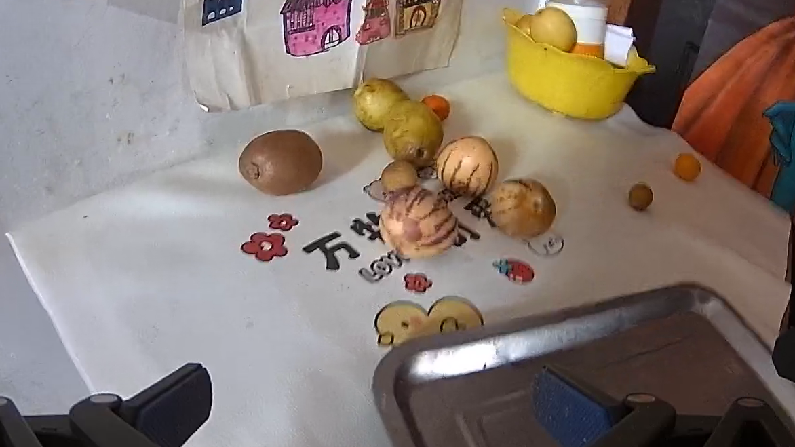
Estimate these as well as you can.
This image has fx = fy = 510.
Q1. If the brown kiwi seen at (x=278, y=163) were knocked directly away from the pale yellow fruit seen at (x=553, y=28), would it slide toward the left or right edge of the picture?
A1. Left.

Q2. If you trim the photo inward from its left edge, which gets cut off first, the pale yellow fruit seen at (x=553, y=28) or the brown kiwi?
A2. The brown kiwi.

Q3. If the image were flipped top to bottom before planning, on which side, right or left, would the white cloth seen at (x=142, y=277) appear?
A3. Left.

Q4. Turning the camera which way, left or right, would fail to move the yellow bowl seen at (x=583, y=87) toward the centre of the frame?
A4. Left.

